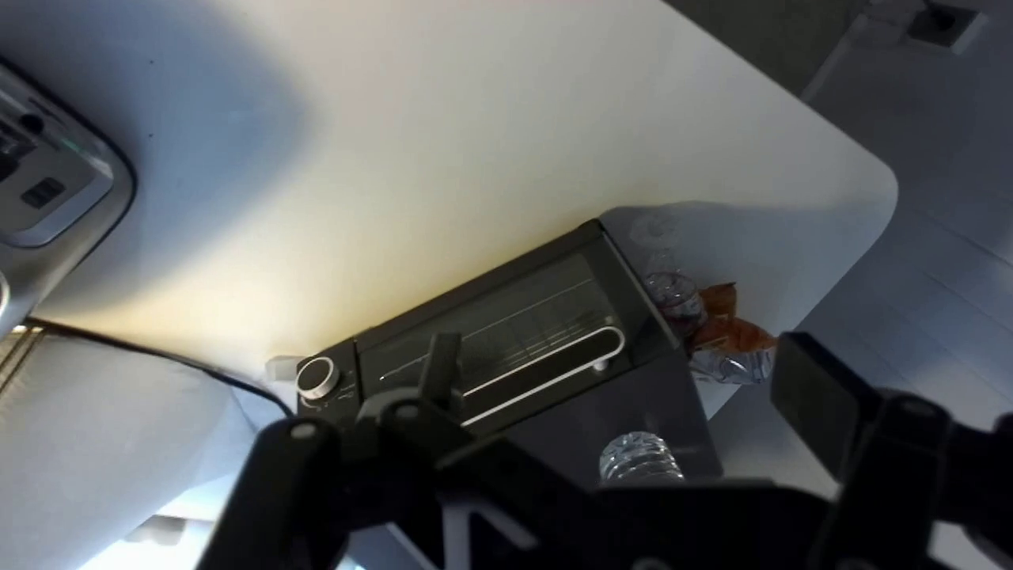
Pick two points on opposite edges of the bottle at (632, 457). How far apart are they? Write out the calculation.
Real size ~ 6.7 cm
Edges: (600, 459), (674, 456)
Size in the image = sqrt((674 - 600)**2 + (459 - 456)**2) = 74 px
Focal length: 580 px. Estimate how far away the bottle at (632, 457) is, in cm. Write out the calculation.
Distance = focal length * real size / size in the image = 580 * 6.7 / 74 = 52.5 cm
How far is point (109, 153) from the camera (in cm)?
44.3
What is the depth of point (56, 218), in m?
0.38
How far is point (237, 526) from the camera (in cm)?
8.6
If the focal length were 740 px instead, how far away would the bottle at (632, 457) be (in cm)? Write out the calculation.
Distance = focal length * real size / size in the image = 740 * 6.7 / 74 = 67.0 cm
